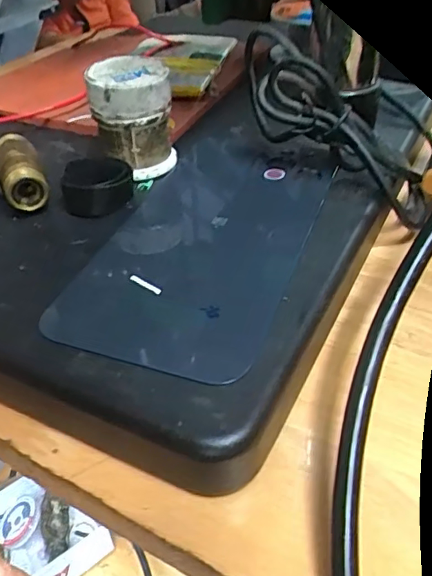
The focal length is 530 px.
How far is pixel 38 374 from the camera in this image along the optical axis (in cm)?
15.6

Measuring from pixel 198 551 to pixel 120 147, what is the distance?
157 millimetres

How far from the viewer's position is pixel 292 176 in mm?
225

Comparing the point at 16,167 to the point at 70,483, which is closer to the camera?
the point at 70,483

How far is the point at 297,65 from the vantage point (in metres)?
0.190

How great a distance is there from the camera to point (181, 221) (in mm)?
250

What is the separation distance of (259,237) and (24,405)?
0.139m

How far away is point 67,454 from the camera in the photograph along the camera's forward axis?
15.8 centimetres

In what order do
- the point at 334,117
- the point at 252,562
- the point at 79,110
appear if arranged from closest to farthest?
1. the point at 252,562
2. the point at 334,117
3. the point at 79,110

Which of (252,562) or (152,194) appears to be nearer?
(252,562)

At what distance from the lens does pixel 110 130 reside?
0.727ft

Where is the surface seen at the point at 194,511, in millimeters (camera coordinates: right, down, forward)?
(-6, 59, 142)

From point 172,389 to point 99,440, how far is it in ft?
0.096

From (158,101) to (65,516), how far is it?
450mm

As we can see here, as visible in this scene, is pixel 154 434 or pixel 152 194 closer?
pixel 154 434

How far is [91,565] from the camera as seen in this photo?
1.702 feet

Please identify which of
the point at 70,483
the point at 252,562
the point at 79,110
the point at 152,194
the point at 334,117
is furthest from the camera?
the point at 79,110

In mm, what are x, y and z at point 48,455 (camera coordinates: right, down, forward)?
(-49, 49, 158)

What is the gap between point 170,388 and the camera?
14.6 centimetres

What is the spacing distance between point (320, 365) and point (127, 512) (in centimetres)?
7.5

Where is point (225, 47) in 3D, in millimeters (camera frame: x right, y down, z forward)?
(6, -145, 319)

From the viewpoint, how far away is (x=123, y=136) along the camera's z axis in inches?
8.62
